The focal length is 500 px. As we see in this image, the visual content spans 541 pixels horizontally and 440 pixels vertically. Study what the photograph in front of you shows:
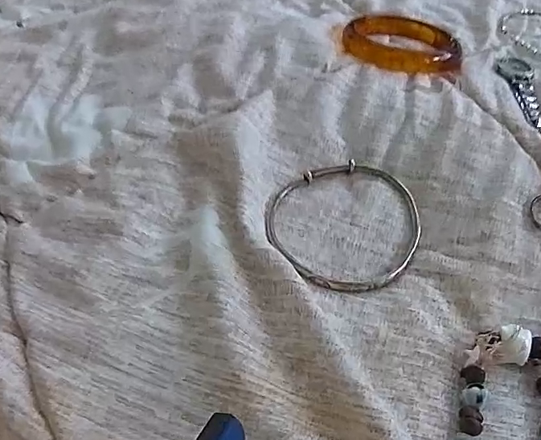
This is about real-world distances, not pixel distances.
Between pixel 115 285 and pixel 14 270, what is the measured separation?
6.8cm

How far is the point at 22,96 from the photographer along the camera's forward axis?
0.324 m

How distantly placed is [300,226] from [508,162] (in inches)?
4.31

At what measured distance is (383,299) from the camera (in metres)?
0.203

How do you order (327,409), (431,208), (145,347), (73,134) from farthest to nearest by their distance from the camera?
(73,134)
(431,208)
(145,347)
(327,409)

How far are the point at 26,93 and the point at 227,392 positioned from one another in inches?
10.67

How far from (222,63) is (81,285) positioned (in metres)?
0.152

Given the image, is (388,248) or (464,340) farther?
(388,248)

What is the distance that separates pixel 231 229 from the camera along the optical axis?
223 mm

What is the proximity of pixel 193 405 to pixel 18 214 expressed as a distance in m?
0.159

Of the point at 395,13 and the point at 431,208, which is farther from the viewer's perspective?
the point at 395,13

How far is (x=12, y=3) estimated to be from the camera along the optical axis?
49.3 centimetres

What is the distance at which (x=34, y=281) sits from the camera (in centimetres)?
22.8

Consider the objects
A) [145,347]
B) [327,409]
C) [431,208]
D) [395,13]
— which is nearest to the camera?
[327,409]

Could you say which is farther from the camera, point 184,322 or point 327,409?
point 184,322

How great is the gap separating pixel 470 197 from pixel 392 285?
6.0 centimetres

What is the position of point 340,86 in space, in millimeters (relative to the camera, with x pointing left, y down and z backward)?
(-36, -75, -267)

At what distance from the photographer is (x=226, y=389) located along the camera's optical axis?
179mm

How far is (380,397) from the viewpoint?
0.169 metres

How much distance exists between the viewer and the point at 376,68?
273 millimetres

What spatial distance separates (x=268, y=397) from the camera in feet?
0.571

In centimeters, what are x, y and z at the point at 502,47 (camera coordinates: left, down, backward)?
(-14.8, -12.3, -29.5)

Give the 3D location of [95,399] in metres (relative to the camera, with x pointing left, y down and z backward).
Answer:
(0.076, 0.069, -0.186)
